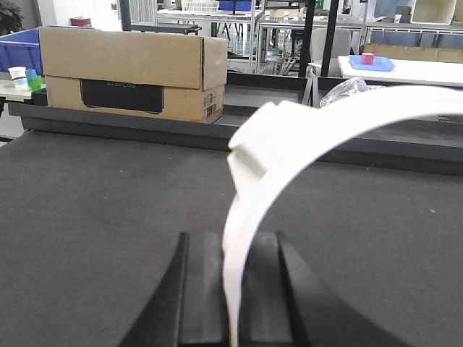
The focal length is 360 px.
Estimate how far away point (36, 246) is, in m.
0.622
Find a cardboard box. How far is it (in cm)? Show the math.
Location: (169, 76)
Opposite edges: (43, 67), (225, 81)
Apparent size = √((225 − 43)² + (81 − 67)²) = 183 px
True size ≈ 50.0 cm
Depth = focal length × true size / apparent size = 360 × 50.0 / 183 = 98.4 cm
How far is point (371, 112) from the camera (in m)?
0.093
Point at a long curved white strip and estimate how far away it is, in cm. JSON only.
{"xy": [285, 136], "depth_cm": 9.8}
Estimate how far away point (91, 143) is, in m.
1.000
